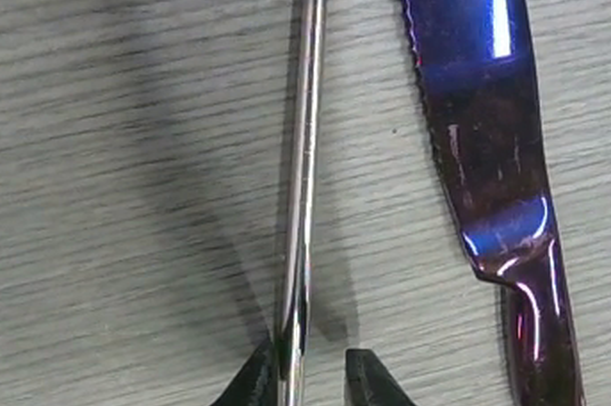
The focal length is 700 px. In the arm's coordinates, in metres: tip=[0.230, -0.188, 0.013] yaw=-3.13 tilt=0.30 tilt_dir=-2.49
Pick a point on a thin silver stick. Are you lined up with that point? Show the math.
Thin silver stick: at (291, 333)
Spot straight below the gripper: (314, 349)
Offset right in the image: about -0.005 m
Offset up in the image: about 0.006 m
Image right, in the arm's axes = (cos(yaw), sin(yaw)) = (cos(-3.13), sin(-3.13)) = (-1.000, -0.012)
Image up, in the arm's axes = (-sin(yaw), cos(yaw)) = (0.012, -1.000)
Move = offset right * image right + offset up * image up = -0.005 * (-1.000, -0.012) + 0.006 * (0.012, -1.000) = (0.005, -0.006) m
Goal = tip + move = (0.230, -0.188) + (0.005, -0.006) = (0.235, -0.194) m
Distance to move = sqrt(0.005^2 + (-0.006)^2) = 0.008 m
Lined up (within 0.02 m)? 0.008 < 0.02, so yes
